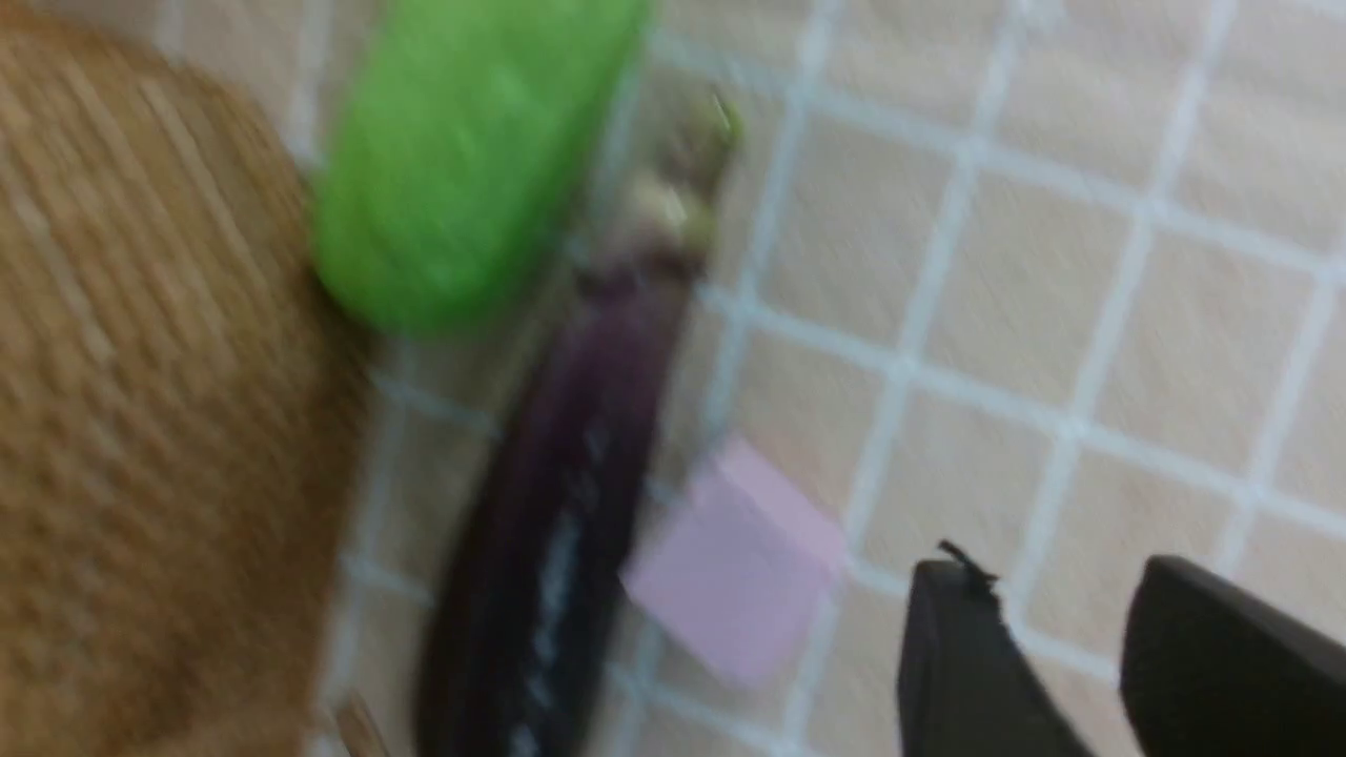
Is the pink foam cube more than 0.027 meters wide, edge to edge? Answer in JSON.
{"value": true}
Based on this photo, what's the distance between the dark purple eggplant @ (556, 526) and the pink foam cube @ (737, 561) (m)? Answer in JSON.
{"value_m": 0.038}
